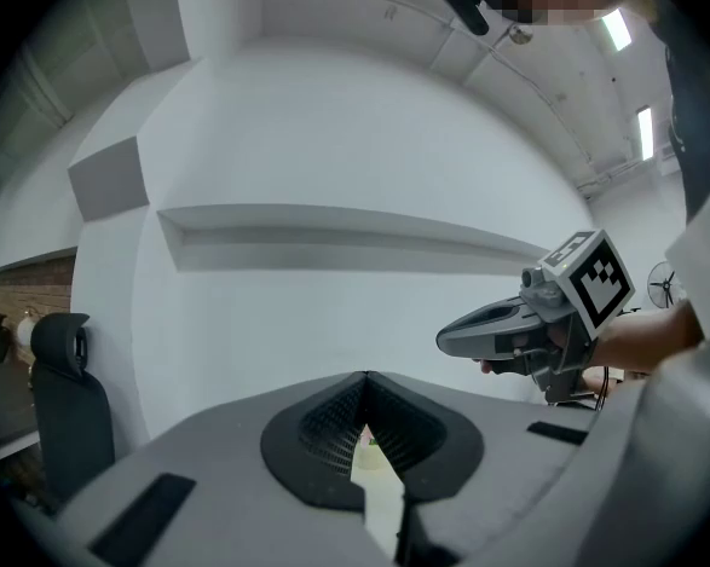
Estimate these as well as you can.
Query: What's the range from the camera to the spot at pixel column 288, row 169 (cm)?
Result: 46.8 centimetres
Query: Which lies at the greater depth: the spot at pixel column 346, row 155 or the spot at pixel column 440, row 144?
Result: the spot at pixel column 440, row 144
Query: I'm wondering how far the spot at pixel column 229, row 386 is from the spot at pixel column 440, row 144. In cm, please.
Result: 123.8 centimetres
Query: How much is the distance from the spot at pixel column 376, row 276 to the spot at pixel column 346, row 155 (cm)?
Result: 42.2 centimetres
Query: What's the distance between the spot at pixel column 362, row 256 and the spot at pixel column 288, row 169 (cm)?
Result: 36.8 centimetres
